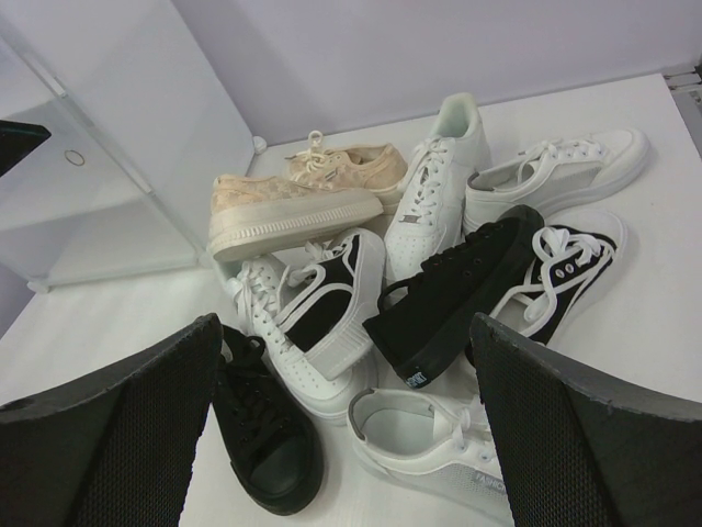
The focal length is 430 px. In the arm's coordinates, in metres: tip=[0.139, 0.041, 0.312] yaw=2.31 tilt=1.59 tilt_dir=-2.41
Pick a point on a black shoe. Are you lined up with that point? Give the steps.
Black shoe: at (420, 334)
Where the gripper would land if it went straight down: (464, 503)
Error right in the image ~ -0.003 m
Error up in the image ~ 0.111 m
Image right, in the arm's axes = (cos(yaw), sin(yaw)) = (cos(2.31), sin(2.31)) = (-0.674, 0.739)
Image up, in the arm's axes = (-sin(yaw), cos(yaw)) = (-0.739, -0.674)
Move = error right * image right + error up * image up = -0.003 * (-0.674, 0.739) + 0.111 * (-0.739, -0.674) = (-0.080, -0.077) m
New position = tip + move = (0.139, 0.041) + (-0.080, -0.077) = (0.059, -0.036) m
Distance to move = sqrt((-0.080)**2 + (-0.077)**2) = 0.111 m
Lined up (within 0.02 m)? 0.111 >= 0.02, so no
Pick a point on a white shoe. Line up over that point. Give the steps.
White shoe: at (559, 175)
Where the gripper would land if it went straight down: (464, 503)
Error right in the image ~ 0.171 m
Error up in the image ~ 0.312 m
Image right, in the arm's axes = (cos(yaw), sin(yaw)) = (cos(2.31), sin(2.31)) = (-0.674, 0.739)
Image up, in the arm's axes = (-sin(yaw), cos(yaw)) = (-0.739, -0.674)
Move = error right * image right + error up * image up = 0.171 * (-0.674, 0.739) + 0.312 * (-0.739, -0.674) = (-0.346, -0.084) m
New position = tip + move = (0.139, 0.041) + (-0.346, -0.084) = (-0.207, -0.043) m
Distance to move = sqrt((-0.346)**2 + (-0.084)**2) = 0.356 m
Lined up before moving (within 0.02 m)? 0.356 >= 0.02, so no
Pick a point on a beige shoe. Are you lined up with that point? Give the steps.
Beige shoe: at (267, 214)
Where the gripper would land if it went straight down: (464, 503)
Error right in the image ~ -0.142 m
Error up in the image ~ 0.263 m
Image right, in the arm's axes = (cos(yaw), sin(yaw)) = (cos(2.31), sin(2.31)) = (-0.674, 0.739)
Image up, in the arm's axes = (-sin(yaw), cos(yaw)) = (-0.739, -0.674)
Move = error right * image right + error up * image up = -0.142 * (-0.674, 0.739) + 0.263 * (-0.739, -0.674) = (-0.099, -0.282) m
New position = tip + move = (0.139, 0.041) + (-0.099, -0.282) = (0.040, -0.241) m
Distance to move = sqrt((-0.099)**2 + (-0.282)**2) = 0.299 m
Lined up (within 0.02 m)? 0.299 >= 0.02, so no
